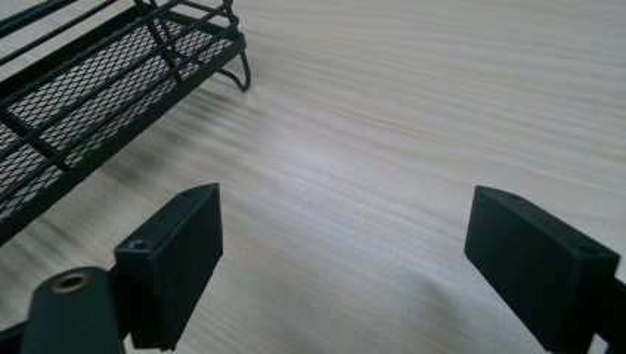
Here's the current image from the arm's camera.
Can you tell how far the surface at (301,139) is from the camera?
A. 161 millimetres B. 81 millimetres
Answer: A.
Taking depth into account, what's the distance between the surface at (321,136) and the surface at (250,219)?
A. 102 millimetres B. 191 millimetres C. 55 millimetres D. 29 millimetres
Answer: C.
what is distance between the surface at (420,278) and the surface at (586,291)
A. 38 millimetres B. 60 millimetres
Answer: B.
